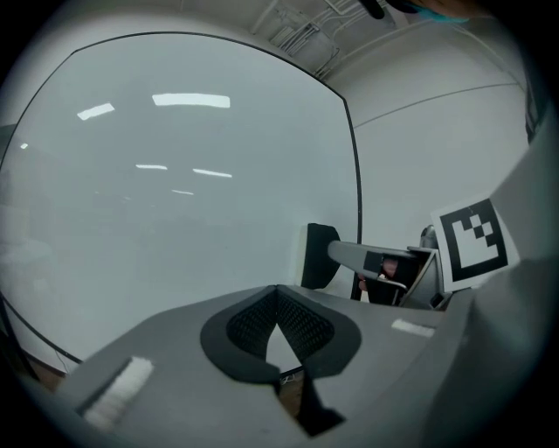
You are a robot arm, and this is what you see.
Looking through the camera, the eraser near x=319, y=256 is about 200 mm away.
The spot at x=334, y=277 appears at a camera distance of 265 mm.
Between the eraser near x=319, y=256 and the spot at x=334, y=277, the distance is 111 mm.
